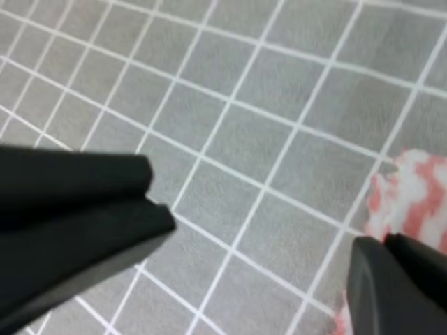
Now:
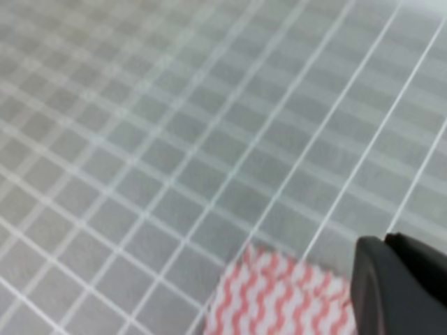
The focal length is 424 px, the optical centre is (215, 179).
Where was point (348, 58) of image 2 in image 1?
out of view
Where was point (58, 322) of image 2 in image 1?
[108, 321]
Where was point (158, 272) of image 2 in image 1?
[227, 242]
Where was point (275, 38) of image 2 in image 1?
out of view
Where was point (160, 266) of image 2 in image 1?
[229, 233]
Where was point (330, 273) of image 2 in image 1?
out of view
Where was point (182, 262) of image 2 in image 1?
[261, 222]
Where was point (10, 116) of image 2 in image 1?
[23, 47]
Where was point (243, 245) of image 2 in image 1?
[362, 183]
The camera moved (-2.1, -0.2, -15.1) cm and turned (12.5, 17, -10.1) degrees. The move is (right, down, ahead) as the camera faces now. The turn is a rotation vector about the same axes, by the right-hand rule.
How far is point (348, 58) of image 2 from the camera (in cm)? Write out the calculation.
In image 1: out of view, so can't triangulate
Depth by eye ≈ 43.1 cm
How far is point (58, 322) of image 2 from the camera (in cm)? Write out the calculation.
In image 1: (108, 321)
Lens distortion: small
With the camera's turn undone = (108, 321) rotated by (-12.5, -17, 10.1) degrees = (-104, 426)
Shift in x = -104 - 58 = -162 px
Pixels from centre = -104 - 215 = -319 px
Depth = (focal length · move right - pixels from centre · move ahead) / shift = (424 · (-2.1) - (-319) · (-15.1)) / (-162) = (-890.4 - 4816.9) / (-162) = -5707.3 / (-162) = 35.2 cm
